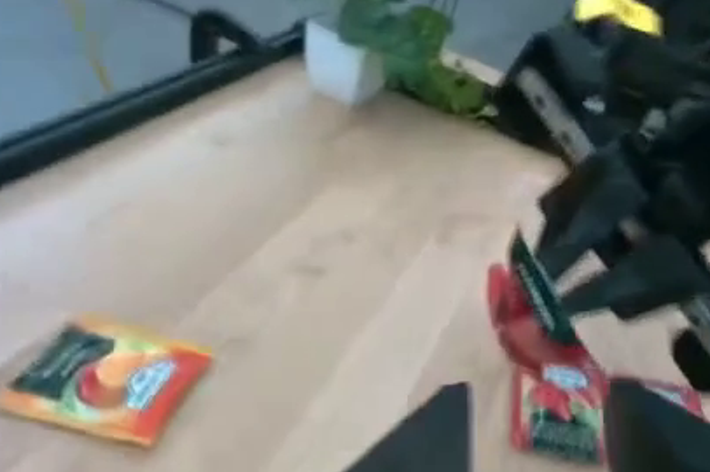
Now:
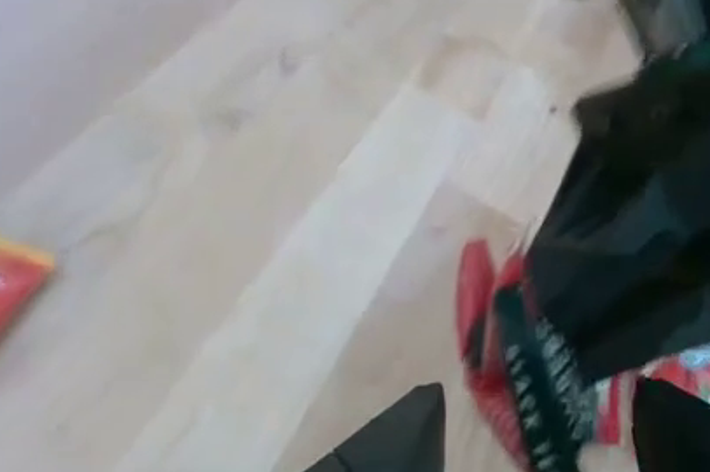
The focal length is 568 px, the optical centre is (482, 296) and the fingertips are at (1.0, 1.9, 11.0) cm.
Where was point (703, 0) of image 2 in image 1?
[587, 133]
